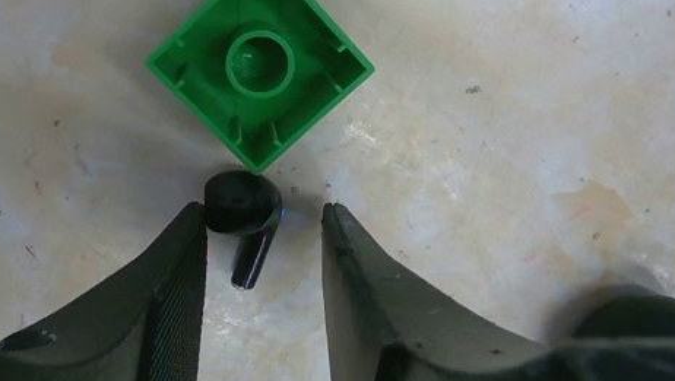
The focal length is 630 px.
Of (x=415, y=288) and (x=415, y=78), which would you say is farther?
(x=415, y=78)

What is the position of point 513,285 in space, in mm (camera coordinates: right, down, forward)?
(45, 24, 172)

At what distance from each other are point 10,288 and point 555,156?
0.138 metres

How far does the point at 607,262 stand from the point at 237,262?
3.76 inches

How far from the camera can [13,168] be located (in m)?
0.141

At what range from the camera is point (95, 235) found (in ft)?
0.491

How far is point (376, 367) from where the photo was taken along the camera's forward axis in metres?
0.082

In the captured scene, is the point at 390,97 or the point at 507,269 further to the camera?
the point at 507,269

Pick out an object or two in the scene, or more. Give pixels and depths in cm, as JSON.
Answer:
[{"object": "green brick", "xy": [259, 60], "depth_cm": 12.4}, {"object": "black earbud", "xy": [238, 218], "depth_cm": 14.4}]

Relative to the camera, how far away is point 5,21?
0.421 feet

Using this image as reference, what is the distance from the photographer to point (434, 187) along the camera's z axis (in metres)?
0.158

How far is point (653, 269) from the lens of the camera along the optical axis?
0.177 m

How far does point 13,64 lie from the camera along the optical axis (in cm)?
13.2

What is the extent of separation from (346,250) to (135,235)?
6.3cm

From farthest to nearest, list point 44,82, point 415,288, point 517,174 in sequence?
1. point 517,174
2. point 44,82
3. point 415,288

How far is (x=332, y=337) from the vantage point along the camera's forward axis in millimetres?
128

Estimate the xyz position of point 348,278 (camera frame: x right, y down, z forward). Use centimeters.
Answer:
(0.1, 1.4, 10.4)

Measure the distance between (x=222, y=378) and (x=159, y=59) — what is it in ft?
0.301
